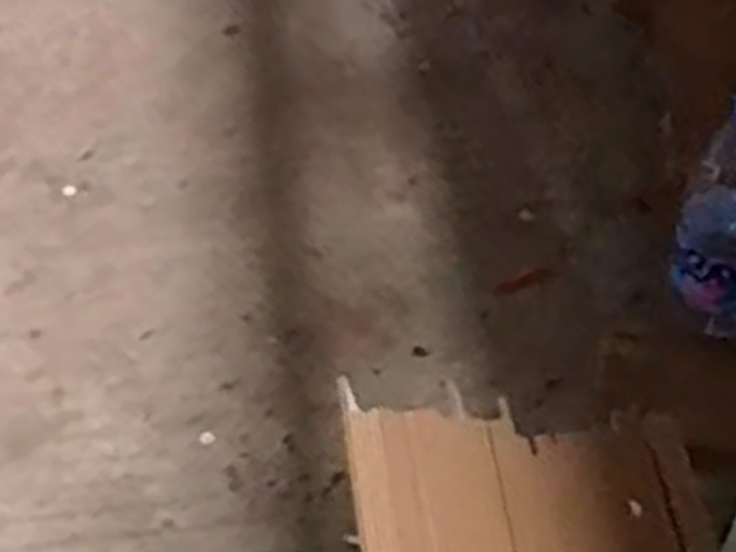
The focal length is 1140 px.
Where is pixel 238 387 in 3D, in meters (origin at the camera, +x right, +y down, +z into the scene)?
(-0.102, 0.089, 0.925)

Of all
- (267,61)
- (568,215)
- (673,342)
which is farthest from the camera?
(267,61)

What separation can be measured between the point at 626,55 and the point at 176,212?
48.0 centimetres

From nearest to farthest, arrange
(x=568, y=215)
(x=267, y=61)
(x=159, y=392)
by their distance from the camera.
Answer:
(x=159, y=392)
(x=568, y=215)
(x=267, y=61)

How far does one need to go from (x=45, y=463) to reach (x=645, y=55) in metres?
0.686

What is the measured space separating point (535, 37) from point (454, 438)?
2.491ft

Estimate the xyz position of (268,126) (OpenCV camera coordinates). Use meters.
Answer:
(-0.094, -0.142, 1.091)

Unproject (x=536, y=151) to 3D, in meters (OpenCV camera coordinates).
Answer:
(0.160, -0.119, 1.075)

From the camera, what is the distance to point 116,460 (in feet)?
2.934

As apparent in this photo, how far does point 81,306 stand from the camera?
3.253 ft

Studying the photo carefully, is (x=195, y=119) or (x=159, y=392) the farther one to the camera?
(x=195, y=119)

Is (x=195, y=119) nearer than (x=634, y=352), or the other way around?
(x=634, y=352)

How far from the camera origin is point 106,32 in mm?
1196

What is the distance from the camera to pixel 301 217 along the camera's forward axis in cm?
101.0

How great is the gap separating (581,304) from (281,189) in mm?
289

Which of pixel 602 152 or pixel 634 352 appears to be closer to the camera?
pixel 634 352

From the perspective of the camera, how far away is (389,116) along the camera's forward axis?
1.079 metres

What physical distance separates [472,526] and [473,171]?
593mm

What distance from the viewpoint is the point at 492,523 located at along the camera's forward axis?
49.7cm

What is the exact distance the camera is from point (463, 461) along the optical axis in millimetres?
513

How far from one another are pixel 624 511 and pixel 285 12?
80.9 centimetres

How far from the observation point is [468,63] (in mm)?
1148

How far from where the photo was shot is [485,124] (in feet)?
3.585
